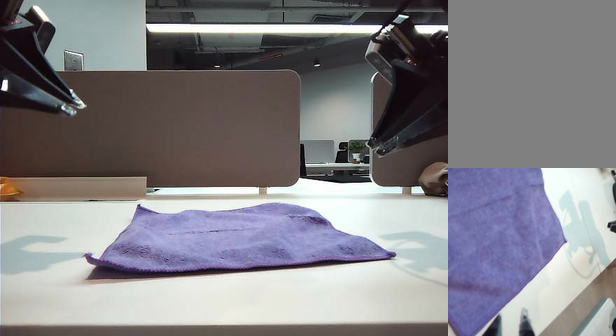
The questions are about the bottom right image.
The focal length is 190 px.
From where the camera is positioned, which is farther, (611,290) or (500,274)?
(611,290)

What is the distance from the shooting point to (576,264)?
45.8 centimetres

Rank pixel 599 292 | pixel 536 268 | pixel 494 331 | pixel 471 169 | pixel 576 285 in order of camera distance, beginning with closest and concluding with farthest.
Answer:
pixel 494 331
pixel 471 169
pixel 536 268
pixel 576 285
pixel 599 292

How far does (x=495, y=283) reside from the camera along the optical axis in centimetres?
27.1

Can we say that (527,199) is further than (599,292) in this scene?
No

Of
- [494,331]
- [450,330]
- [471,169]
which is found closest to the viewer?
[494,331]

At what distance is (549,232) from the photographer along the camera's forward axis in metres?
0.397

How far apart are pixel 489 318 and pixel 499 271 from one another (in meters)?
0.066

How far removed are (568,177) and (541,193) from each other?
0.145 meters

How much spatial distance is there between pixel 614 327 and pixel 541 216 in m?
0.370

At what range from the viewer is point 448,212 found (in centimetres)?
23.7

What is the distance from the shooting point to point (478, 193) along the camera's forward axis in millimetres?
282

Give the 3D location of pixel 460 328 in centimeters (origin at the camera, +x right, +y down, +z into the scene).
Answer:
(-8.3, 8.8, 22.7)

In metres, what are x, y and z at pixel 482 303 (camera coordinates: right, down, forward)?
(-0.066, 0.068, 0.259)

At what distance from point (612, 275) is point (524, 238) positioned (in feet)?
7.571

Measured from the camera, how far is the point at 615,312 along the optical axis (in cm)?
57.2

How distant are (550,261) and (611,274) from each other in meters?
2.230

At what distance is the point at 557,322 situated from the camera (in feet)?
1.300

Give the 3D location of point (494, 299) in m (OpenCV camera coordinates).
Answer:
(-0.053, 0.066, 0.273)

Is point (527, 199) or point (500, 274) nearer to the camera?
point (500, 274)

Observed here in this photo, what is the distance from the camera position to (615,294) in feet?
7.763

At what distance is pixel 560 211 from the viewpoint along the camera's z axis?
1.469ft

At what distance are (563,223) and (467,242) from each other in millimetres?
256
